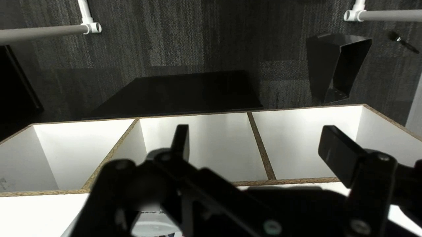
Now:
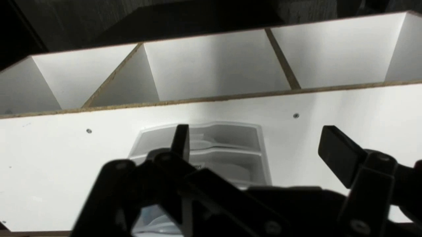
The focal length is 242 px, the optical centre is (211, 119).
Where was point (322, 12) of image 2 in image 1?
[297, 90]
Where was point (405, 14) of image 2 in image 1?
[361, 107]
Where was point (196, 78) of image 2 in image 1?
hidden
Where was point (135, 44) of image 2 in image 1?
[132, 120]
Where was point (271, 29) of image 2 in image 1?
[252, 113]
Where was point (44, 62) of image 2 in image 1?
[45, 132]
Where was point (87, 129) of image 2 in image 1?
hidden
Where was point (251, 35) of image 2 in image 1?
[236, 117]
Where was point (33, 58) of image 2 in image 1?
[34, 126]
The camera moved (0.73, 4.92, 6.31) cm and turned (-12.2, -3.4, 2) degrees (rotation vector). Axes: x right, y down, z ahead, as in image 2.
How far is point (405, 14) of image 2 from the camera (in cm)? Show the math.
Same point in image 1: (361, 107)
Lens distortion: small
With the camera's turn undone = (361, 107) rotated by (12.2, 3.4, -2) degrees = (386, 46)
Disparity in y = 46 - 14 = 32 px
Pixels from centre = 46 - 119 = -73 px
Depth = (focal length × move down - pixels from centre × move ahead) / disparity = (242 × 4.92 - (-73) × 6.31) / 32 = (1190.64 - (-460.63)) / 32 = 1651.27 / 32 = 51.6 cm
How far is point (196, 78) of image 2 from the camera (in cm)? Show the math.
Same point in image 1: hidden, so can't triangulate
Depth by eye ≈ 61.0 cm
